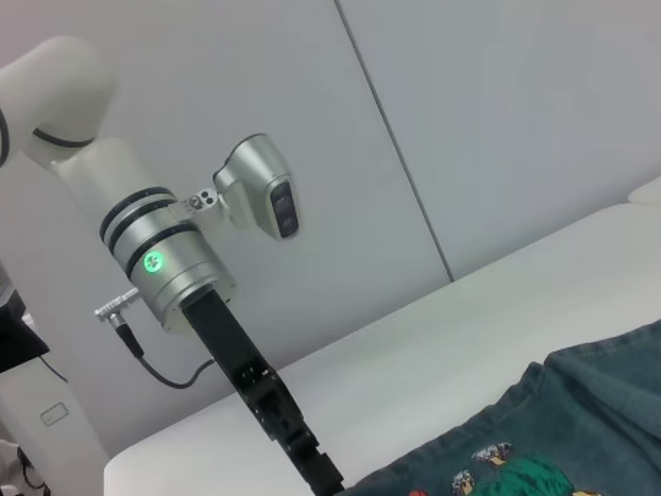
[request] Give the depth of pixel (475, 433) relative to the camera. A rough figure will do. Write numbers in words.
[reply] five hundred eighty-seven millimetres
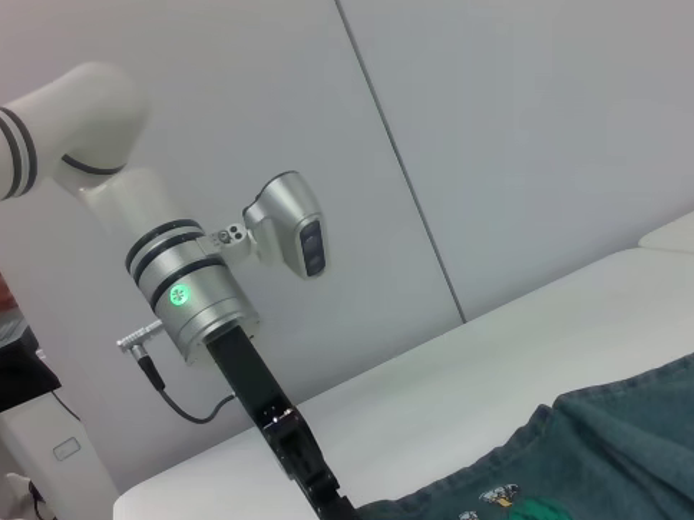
[request] Give the depth of pixel (469, 341) relative to the camera. A rough figure will do. Write numbers in words.
[reply] eight hundred sixty millimetres
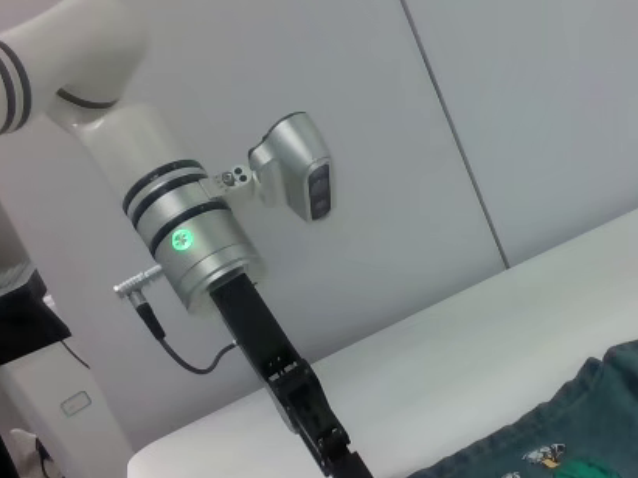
[request] Give the depth of pixel (337, 467) relative to the camera. A rough figure will do. Write numbers in words.
[reply] five hundred forty-one millimetres
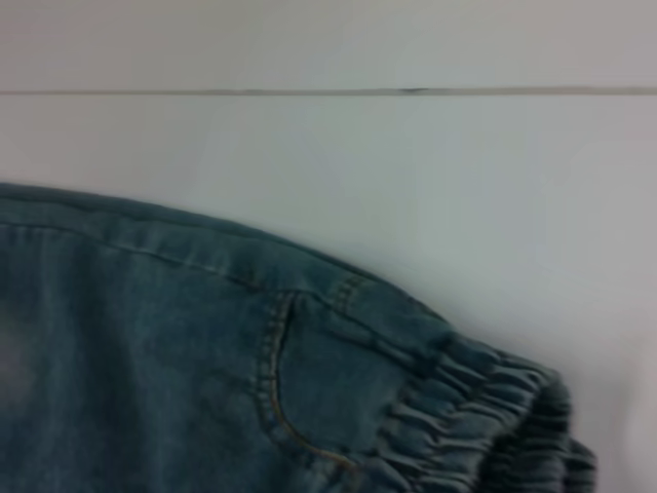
[request] Give the depth of pixel (568, 277) relative to the camera. A rough figure will do. Write numbers in words.
[reply] two hundred sixty-seven millimetres
